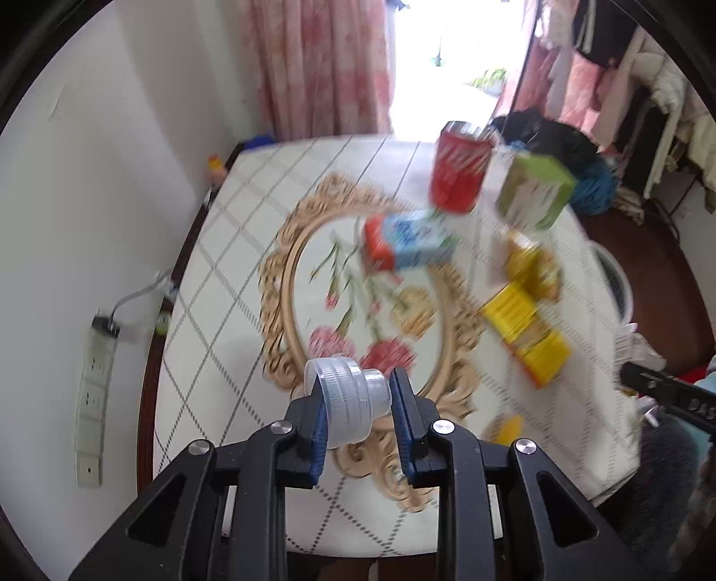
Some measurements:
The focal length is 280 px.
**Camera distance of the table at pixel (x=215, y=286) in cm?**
28.6

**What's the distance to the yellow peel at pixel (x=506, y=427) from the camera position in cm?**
19.5

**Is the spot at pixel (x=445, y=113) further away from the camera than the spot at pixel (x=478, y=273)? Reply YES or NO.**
YES

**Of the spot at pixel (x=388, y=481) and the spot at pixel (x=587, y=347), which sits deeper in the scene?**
spot at pixel (x=587, y=347)

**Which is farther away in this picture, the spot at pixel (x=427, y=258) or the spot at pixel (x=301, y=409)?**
spot at pixel (x=427, y=258)

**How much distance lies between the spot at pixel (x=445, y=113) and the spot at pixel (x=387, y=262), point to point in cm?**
167.3

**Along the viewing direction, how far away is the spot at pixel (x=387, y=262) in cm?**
27.2

